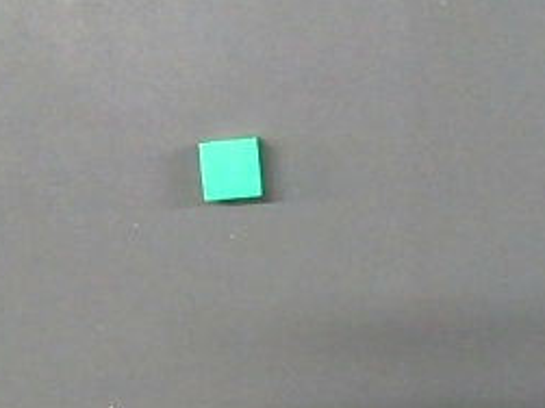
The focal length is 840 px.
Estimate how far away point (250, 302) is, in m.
0.56
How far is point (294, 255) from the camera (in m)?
0.56
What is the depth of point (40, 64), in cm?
53.9
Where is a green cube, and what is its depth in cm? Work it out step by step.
Position in the image: (229, 170)
Endpoints: (229, 137), (235, 202)
Size in pixels = sqrt((235 - 229)^2 + (202 - 137)^2) = 65 px
True size ≈ 4.0 cm
Depth = focal length * true size / size in pixels = 840 * 4.0 / 65 = 51.7 cm
